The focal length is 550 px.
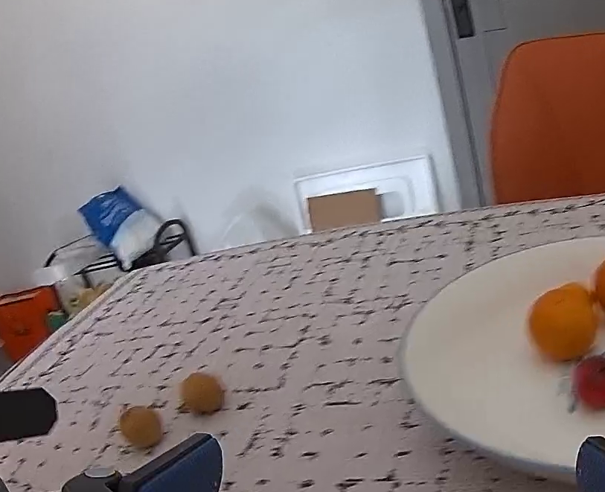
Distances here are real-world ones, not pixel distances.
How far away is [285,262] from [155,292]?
15.1 centimetres

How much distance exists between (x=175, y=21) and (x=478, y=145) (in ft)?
3.71

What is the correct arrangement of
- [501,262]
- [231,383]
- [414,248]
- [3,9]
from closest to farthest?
[501,262]
[231,383]
[414,248]
[3,9]

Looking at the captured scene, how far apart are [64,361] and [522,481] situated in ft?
1.38

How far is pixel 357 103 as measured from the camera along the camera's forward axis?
1.75 meters

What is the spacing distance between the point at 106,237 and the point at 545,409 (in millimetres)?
1928

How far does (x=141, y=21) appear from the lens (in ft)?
6.14

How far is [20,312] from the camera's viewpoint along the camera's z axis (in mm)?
2350

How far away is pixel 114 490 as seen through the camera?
89 mm

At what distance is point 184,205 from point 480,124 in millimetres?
1110

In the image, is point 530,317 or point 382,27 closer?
point 530,317

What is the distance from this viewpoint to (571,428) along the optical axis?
220 millimetres

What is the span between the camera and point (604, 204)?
45.9cm

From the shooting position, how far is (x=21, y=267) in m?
2.49

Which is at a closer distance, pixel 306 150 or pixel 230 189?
pixel 306 150

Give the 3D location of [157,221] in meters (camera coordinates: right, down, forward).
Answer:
(-0.557, -0.101, 2.084)

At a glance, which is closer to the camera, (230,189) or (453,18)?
(453,18)

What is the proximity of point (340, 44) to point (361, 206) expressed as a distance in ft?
1.75

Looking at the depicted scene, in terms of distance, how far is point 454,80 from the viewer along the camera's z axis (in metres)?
1.61

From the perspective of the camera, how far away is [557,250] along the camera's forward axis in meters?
0.32

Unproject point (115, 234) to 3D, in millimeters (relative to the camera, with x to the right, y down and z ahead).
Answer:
(-686, -52, 1961)

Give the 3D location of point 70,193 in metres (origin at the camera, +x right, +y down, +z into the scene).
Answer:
(-1.002, -0.242, 2.241)

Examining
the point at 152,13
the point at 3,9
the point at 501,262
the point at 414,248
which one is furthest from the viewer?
the point at 3,9
